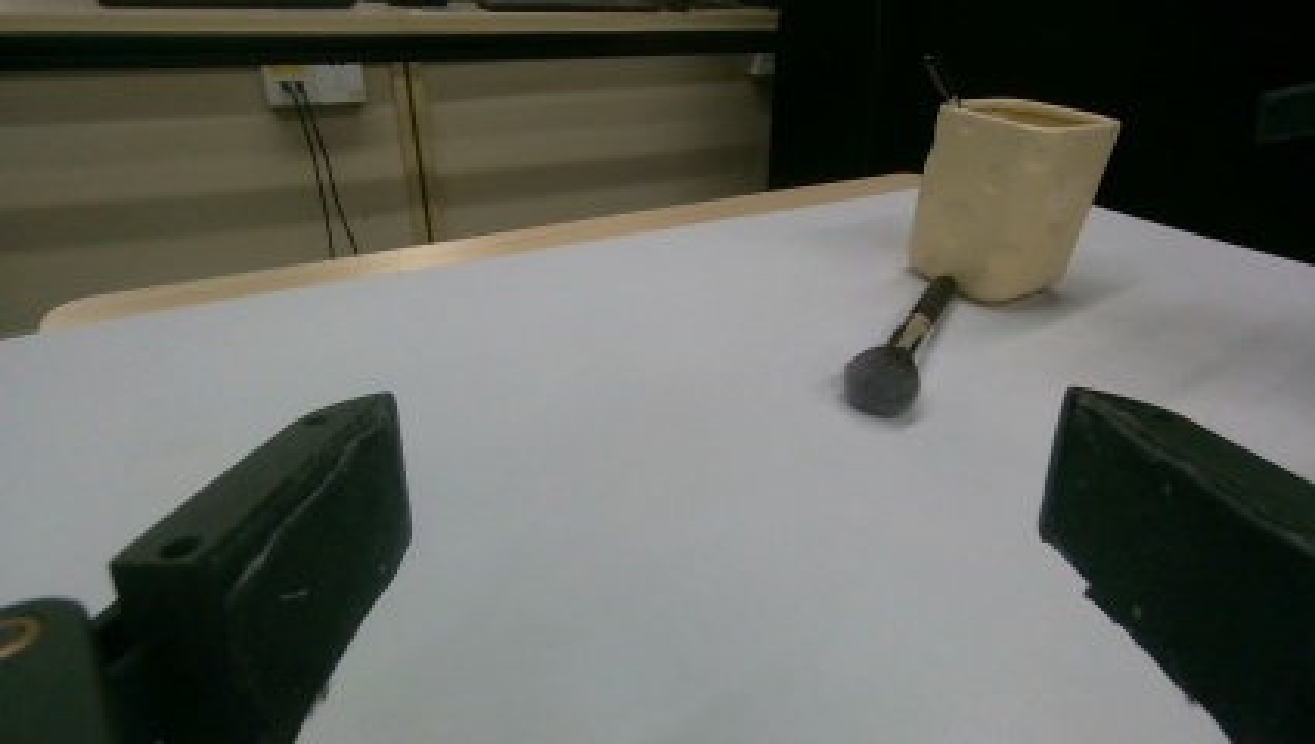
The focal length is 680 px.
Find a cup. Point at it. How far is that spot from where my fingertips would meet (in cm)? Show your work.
Where the fingertips would meet: at (715, 417), depth ≈ 11.4 cm
Cup: at (1021, 150), depth ≈ 37.1 cm
Forward = object depth − fingertip depth = 37.1 − 11.4 = 25.7 cm
Right of the fingertips ≈ 19.2 cm
Down from the fingertips ≈ -13.1 cm
Distance = √(forward² + right² + down²) = √(25.7² + 19.2² + (-13.1)²) = 34.7 cm
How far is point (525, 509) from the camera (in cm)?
25.2
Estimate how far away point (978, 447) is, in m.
0.296
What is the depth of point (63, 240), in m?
1.157
